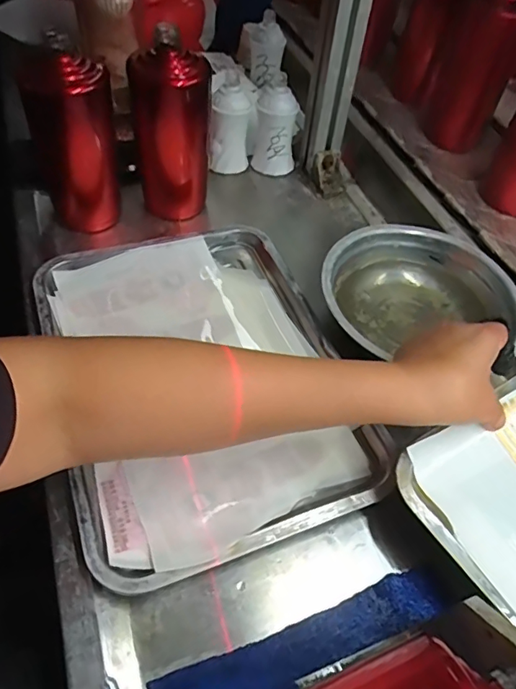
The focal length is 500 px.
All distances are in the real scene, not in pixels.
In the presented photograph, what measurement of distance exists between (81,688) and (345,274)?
1.413ft

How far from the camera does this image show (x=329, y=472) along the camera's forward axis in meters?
0.412

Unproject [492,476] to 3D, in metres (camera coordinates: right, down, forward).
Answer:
(0.175, 0.099, 0.372)

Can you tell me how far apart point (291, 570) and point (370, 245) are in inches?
13.85

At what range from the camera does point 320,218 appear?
0.668m

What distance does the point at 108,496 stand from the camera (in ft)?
1.246

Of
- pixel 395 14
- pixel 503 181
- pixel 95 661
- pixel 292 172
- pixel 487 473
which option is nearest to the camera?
pixel 95 661

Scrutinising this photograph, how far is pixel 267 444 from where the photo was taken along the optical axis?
0.427m

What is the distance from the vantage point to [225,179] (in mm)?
695

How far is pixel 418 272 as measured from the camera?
56.1 centimetres

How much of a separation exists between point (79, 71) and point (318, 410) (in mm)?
400

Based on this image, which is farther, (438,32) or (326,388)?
(438,32)

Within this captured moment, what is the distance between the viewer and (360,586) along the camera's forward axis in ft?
1.213

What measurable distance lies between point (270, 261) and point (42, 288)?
243mm

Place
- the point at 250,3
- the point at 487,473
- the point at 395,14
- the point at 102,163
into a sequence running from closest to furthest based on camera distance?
the point at 487,473 → the point at 102,163 → the point at 395,14 → the point at 250,3

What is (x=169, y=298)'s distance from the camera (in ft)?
1.714

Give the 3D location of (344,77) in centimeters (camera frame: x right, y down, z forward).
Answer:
(10.4, -32.1, 59.9)

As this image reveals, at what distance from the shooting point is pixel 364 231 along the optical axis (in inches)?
21.47

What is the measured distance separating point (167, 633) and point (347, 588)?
132 mm

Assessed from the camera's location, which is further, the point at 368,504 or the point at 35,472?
the point at 368,504

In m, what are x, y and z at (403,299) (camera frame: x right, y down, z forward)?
(0.161, -0.050, 0.551)

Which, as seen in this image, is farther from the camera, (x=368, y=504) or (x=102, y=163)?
(x=102, y=163)

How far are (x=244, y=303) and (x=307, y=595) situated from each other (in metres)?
0.274
